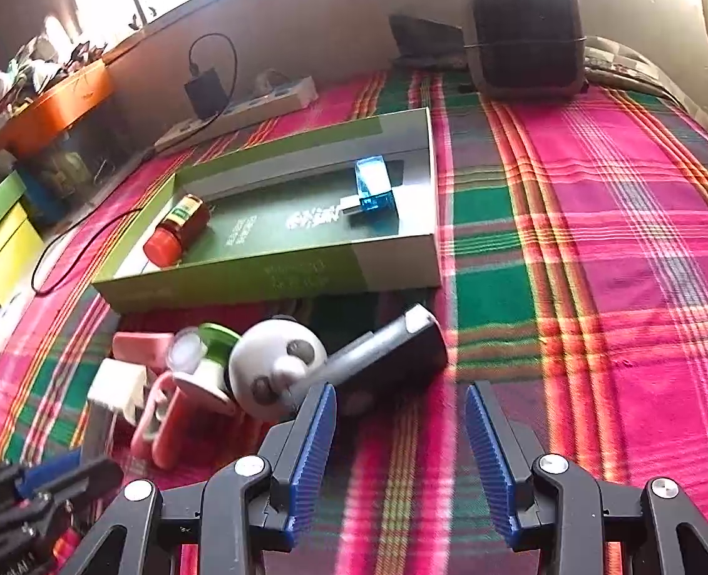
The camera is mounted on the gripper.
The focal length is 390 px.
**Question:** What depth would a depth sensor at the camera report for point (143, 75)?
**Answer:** 21 inches

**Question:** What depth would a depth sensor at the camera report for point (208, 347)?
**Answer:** 7 inches

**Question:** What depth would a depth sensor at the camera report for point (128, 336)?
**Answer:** 8 inches

